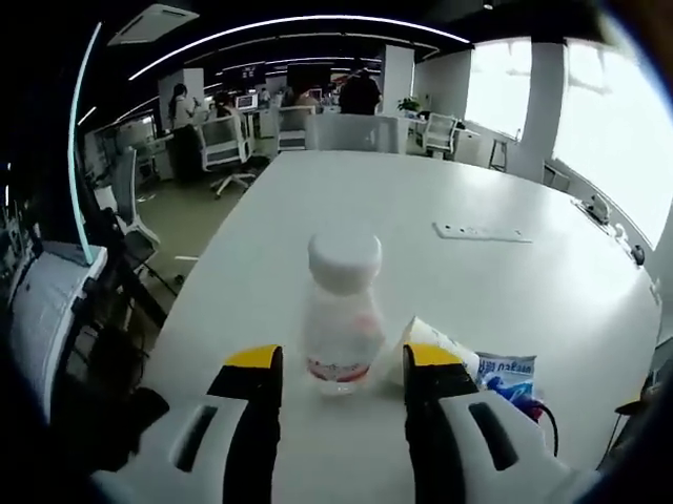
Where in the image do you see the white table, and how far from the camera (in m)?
(421, 210), 0.484 m

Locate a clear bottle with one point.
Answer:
(342, 315)

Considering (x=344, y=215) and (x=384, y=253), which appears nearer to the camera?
(x=384, y=253)

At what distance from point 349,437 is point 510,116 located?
3884 mm

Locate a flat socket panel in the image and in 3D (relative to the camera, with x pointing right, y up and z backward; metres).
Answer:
(482, 232), at (0.309, 0.040, -0.425)

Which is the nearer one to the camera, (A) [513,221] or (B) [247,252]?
(B) [247,252]

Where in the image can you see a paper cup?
(431,341)

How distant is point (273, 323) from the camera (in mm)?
251

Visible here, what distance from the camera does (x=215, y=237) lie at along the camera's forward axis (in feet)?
1.252

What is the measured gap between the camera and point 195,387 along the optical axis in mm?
169

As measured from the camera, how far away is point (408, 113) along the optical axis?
2861 millimetres

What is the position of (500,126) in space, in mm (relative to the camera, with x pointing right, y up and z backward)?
(2472, 1955, -2440)

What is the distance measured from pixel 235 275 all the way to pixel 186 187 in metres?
3.102

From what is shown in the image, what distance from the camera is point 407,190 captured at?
1.859 ft

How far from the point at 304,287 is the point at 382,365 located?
14.8 centimetres

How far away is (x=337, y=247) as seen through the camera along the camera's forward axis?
0.092 m

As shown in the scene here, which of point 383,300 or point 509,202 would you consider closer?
point 383,300

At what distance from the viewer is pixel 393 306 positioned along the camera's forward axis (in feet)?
0.916

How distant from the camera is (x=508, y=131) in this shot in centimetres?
229.0

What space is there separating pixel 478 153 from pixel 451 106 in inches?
71.81

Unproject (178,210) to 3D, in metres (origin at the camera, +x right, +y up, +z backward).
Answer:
(-1.854, 0.448, -1.964)
